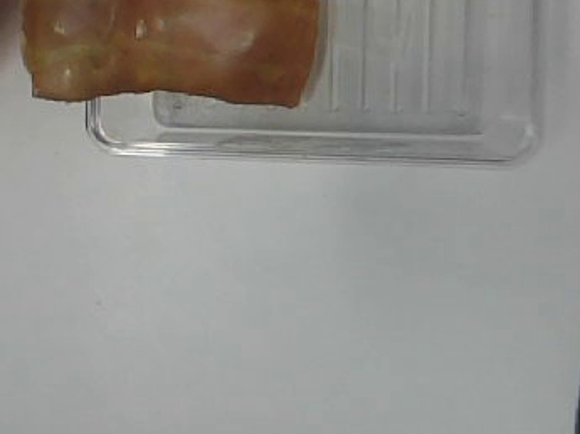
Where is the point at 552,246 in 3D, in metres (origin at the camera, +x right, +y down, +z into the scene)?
(0.087, 0.010, 0.288)

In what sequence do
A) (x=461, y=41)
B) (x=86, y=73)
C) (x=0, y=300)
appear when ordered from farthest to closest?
(x=0, y=300), (x=461, y=41), (x=86, y=73)

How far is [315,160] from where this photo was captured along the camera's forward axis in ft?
0.965

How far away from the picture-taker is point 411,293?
0.964 feet

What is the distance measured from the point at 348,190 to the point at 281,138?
30mm

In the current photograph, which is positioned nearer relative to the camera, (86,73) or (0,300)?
(86,73)

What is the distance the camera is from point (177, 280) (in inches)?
11.91

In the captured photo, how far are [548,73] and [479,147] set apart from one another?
0.033m

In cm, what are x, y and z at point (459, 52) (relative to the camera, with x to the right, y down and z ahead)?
(5.7, -5.6, 28.7)

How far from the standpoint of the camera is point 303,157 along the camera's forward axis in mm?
293

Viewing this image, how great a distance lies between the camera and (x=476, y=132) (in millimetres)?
288

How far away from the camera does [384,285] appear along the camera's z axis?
29.5 centimetres

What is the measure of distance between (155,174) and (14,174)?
0.177ft

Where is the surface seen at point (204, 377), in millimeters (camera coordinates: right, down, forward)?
(-31, 58, 304)

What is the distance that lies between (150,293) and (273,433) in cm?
6.6

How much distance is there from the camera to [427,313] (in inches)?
11.56

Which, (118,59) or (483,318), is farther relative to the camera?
(483,318)

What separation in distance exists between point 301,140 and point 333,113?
0.048 feet

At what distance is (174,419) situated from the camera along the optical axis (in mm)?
307

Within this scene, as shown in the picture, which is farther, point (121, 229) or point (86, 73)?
point (121, 229)

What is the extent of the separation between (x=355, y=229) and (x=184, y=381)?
83 mm

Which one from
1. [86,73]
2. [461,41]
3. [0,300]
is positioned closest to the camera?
[86,73]

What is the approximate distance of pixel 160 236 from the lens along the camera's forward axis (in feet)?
0.991
